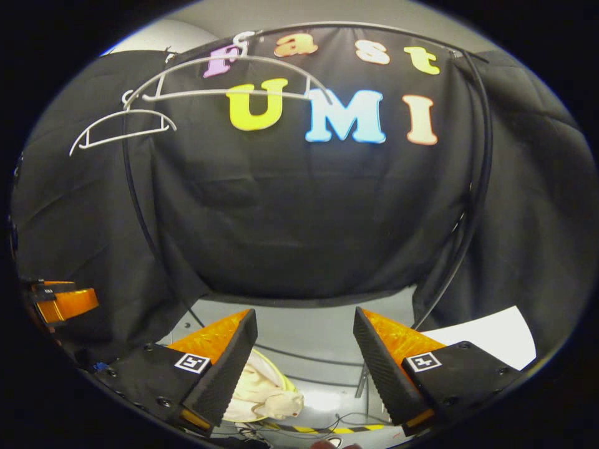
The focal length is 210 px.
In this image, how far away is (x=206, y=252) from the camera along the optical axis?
1039 millimetres

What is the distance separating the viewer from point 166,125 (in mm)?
759

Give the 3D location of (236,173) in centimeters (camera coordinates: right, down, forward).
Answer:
(-29.3, -27.0, 85.8)

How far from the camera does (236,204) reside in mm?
921

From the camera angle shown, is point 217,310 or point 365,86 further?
point 217,310

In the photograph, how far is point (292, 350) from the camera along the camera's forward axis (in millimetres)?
841

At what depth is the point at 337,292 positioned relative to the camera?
1.20 m

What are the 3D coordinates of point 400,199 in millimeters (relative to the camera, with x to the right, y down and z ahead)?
(490, -143, 872)

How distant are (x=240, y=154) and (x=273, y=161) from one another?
0.16 m

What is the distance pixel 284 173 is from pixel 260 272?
2.111 feet

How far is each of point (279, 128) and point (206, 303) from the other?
4.231ft

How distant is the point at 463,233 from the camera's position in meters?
0.75

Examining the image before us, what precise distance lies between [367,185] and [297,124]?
17.46 inches

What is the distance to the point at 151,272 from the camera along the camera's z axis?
898 millimetres

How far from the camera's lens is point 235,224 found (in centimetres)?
96.3

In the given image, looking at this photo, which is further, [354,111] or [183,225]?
[183,225]

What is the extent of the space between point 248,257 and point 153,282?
0.64 m

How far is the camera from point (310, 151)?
808mm

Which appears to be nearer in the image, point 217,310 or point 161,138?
point 161,138

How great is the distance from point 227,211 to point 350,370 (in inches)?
42.92

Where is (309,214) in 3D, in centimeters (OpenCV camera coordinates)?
(4.6, -5.2, 93.7)
